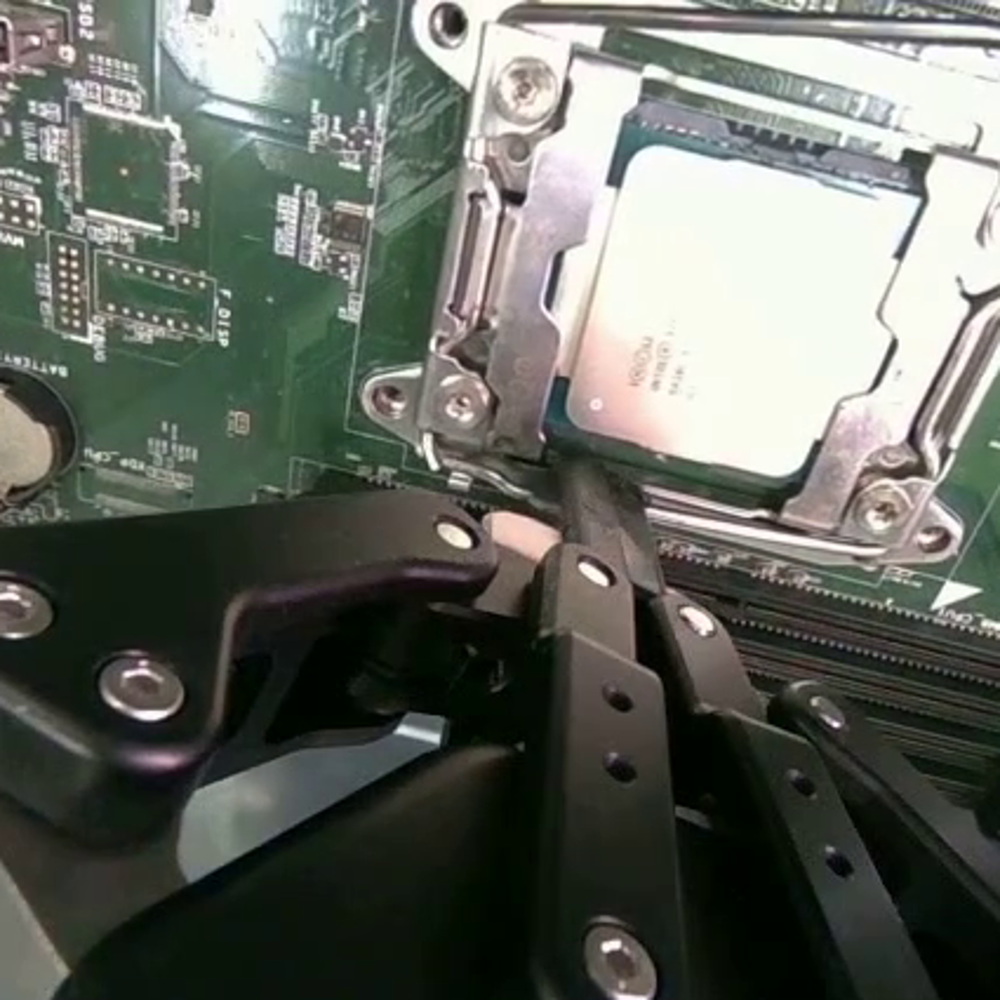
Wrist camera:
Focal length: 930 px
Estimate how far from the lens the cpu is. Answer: About 13.4 centimeters
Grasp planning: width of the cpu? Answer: About 4.5 centimeters
